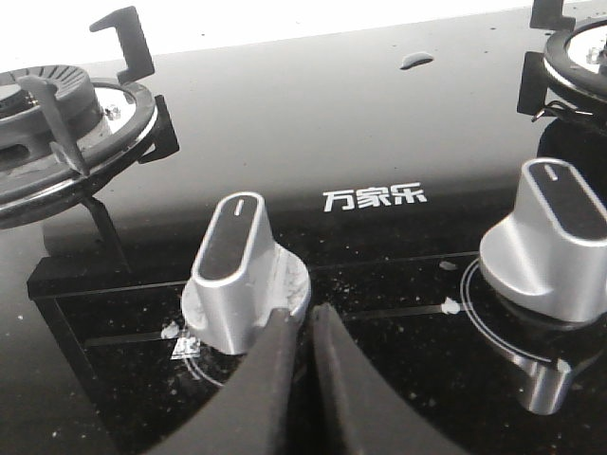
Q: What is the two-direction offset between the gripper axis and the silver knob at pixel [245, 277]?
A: 1.5cm to the left; 1.0cm up.
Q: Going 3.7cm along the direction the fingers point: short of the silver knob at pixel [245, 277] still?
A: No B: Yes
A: A
